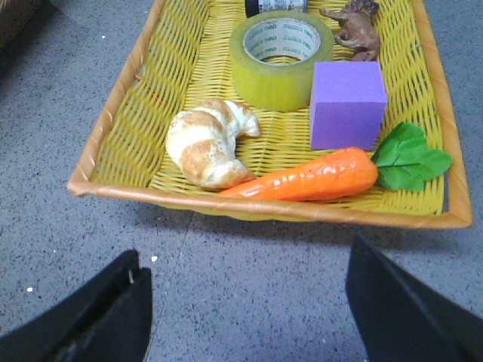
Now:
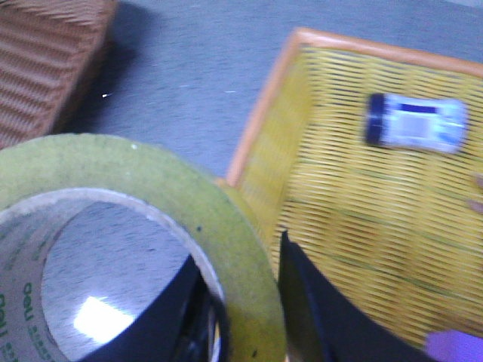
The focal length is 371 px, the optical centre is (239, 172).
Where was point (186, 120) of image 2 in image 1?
[114, 29]
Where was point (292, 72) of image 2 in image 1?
out of view
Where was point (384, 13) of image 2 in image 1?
out of view
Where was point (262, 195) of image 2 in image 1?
[180, 46]
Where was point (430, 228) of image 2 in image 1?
hidden
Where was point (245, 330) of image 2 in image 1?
out of view
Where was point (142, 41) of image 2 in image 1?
out of view
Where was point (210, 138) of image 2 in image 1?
[135, 36]
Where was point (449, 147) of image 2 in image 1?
out of view
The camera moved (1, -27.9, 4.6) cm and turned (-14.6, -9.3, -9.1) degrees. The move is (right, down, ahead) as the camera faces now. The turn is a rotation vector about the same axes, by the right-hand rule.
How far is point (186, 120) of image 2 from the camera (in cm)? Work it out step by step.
Match in image 1: (114, 29)
Lens distortion: small
With the camera's turn undone = (114, 29) rotated by (14.6, 9.3, 9.1) degrees = (199, -102)
Parallax in y = -102 - 120 = -222 px
Pixels from centre = -102 - 172 = -274 px
Depth = (focal length · move down - pixels from centre · move ahead) / parallax = (371 · (-27.9) - (-274) · 4.6) / (-222) = (-10350.9 - (-1260.4)) / (-222) = -9090.5 / (-222) = 40.9 cm
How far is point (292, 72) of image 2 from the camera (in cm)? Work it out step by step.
Match in image 1: out of view, so can't triangulate
Estimated depth ≈ 34.8 cm
